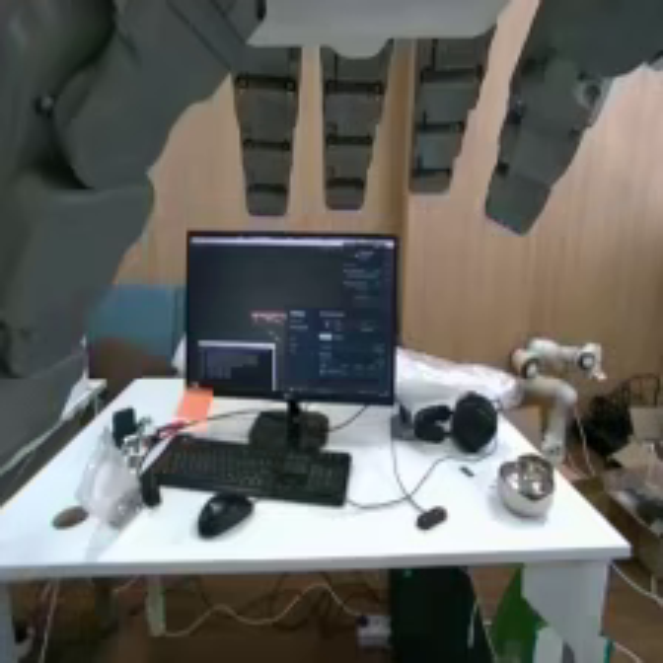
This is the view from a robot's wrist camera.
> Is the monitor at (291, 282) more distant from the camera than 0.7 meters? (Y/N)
Y
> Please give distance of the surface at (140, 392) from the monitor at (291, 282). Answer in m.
0.63
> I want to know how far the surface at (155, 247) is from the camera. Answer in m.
2.59
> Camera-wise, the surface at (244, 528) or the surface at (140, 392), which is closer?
surface at (244, 528)
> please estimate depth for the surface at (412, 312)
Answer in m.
2.46
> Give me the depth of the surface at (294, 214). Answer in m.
2.60
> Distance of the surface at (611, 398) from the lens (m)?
2.82
